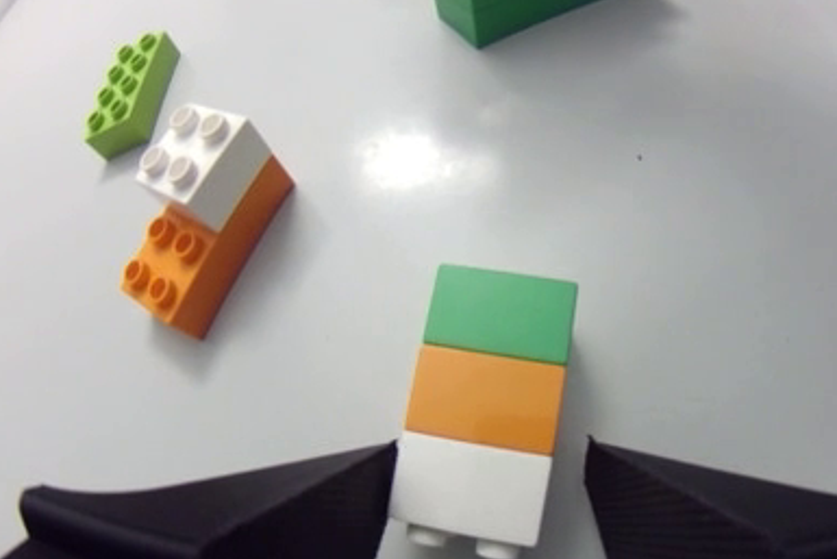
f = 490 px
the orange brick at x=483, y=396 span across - 2 cm
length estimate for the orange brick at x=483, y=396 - 3 cm
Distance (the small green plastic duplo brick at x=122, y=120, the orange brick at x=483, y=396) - 20 cm
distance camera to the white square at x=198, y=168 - 12 cm
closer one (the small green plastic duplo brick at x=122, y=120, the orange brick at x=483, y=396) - the orange brick
